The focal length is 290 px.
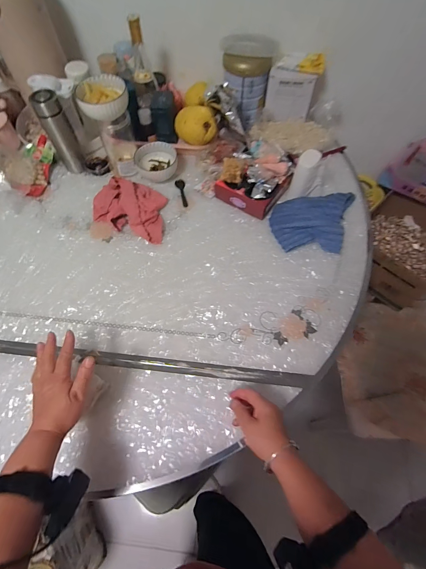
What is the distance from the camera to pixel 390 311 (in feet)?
3.310

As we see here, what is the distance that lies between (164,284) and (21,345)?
31.9 centimetres

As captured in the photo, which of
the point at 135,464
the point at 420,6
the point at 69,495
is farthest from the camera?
the point at 420,6

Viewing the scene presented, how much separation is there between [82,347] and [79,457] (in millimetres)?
201

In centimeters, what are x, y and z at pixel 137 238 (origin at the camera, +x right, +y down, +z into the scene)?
(-18.5, -11.2, 72.4)

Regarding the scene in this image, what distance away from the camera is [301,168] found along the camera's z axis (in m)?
0.686

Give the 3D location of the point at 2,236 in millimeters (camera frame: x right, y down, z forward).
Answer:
(-520, -117, 728)

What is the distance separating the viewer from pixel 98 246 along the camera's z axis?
71.5cm

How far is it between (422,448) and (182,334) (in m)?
1.183

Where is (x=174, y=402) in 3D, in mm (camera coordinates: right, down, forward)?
(-72, 224, 550)

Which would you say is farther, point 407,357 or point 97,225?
point 407,357

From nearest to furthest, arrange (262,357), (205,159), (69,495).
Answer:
(69,495), (262,357), (205,159)

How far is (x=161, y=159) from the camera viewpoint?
816 millimetres

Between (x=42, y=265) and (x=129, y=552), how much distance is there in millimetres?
1040

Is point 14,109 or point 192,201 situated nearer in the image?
point 192,201

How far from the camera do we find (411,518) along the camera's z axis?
985 millimetres

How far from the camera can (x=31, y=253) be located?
0.702 meters

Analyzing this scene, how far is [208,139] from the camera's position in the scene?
779mm

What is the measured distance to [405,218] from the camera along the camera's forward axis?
1072 millimetres

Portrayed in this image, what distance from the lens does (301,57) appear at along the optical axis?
77.9cm

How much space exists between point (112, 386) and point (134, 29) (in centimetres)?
80.2

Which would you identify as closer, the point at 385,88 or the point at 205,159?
the point at 205,159

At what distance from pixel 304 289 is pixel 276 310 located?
0.082 meters
